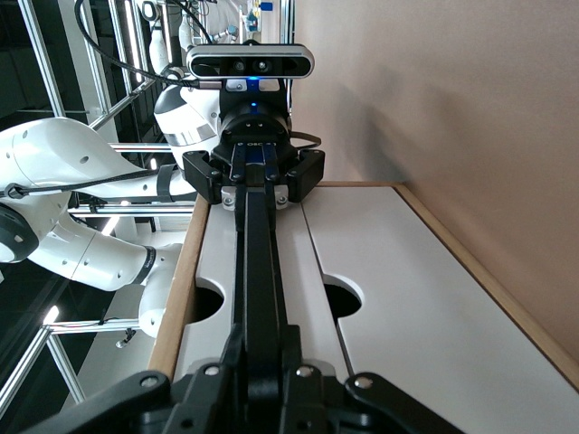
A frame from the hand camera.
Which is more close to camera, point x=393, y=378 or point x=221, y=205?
Point x=393, y=378
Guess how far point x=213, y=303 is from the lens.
0.214 metres
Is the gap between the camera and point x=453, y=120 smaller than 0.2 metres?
No
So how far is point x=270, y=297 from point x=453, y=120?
0.213 metres
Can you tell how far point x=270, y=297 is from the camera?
0.152 metres
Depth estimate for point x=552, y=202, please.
0.184 metres
